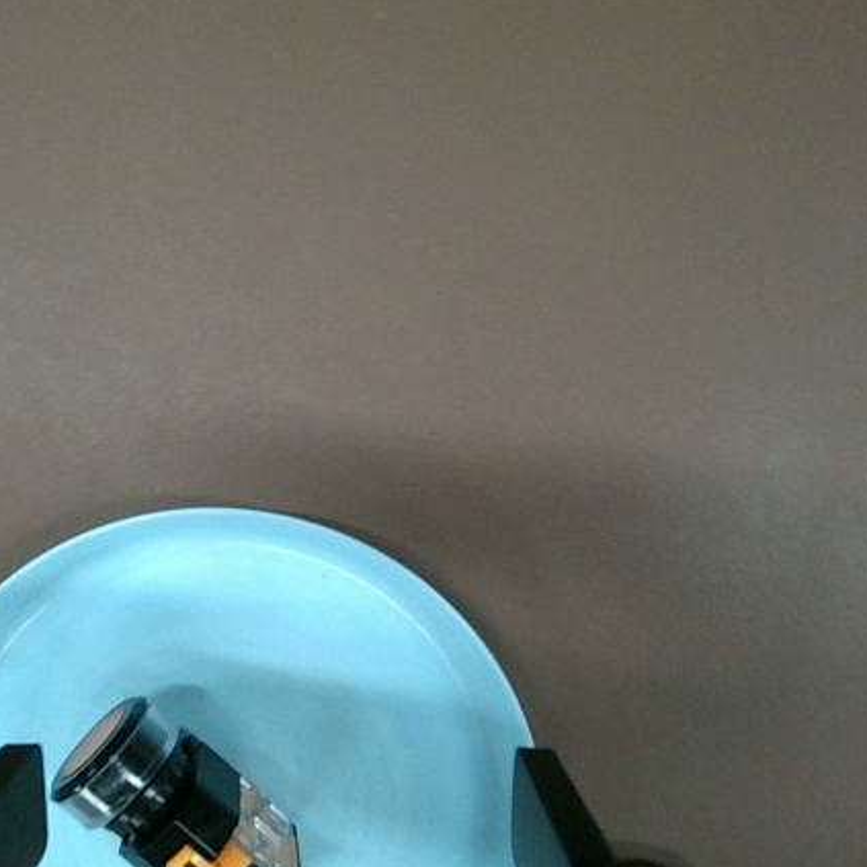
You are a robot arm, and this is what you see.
Prompt: For pointing straight at the light-blue plate @ (322, 646), is the needed shift up or down in the camera frame?
Options: up | down
Response: up

Prompt: aligned with the orange switch @ (177, 827) within 2 centimetres?
Options: No | Yes
Response: No

Prompt: remaining fingertip advance to the orange switch @ (177, 827)?
Options: 2.1 centimetres | 4.0 centimetres
Response: 4.0 centimetres

Prompt: Estimate depth: the light-blue plate @ (322, 646).
Options: 23.4 centimetres | 51.1 centimetres
Response: 23.4 centimetres

Prompt: Compute the lateral displacement of the light-blue plate @ (322, 646) from the center of the fingertips.
Response: right: 0.9 centimetres

